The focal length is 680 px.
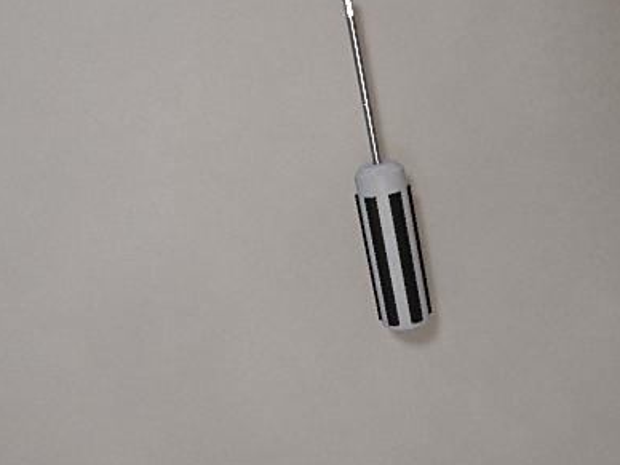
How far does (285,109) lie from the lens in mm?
250

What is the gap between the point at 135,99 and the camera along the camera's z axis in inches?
9.79

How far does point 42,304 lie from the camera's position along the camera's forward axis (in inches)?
10.58

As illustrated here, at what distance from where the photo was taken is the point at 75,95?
0.814 ft

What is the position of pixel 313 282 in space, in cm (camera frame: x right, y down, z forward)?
(0.1, 2.0, 26.7)

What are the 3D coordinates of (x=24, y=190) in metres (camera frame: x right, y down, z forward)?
(-0.108, -0.016, 0.257)

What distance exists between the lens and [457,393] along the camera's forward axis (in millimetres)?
280

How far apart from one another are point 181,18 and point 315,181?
7.6 centimetres

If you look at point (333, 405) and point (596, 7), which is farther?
point (333, 405)

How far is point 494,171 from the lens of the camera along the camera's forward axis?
25.7 cm

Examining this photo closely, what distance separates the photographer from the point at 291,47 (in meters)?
0.244

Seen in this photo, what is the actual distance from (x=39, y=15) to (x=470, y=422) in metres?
0.231

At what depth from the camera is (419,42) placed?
0.802 feet

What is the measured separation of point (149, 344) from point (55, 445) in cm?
6.3

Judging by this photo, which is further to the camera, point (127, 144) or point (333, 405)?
point (333, 405)

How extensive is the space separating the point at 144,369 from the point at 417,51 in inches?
6.47

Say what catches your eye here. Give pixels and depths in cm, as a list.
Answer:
- screwdriver [387, 221]: 24.2 cm
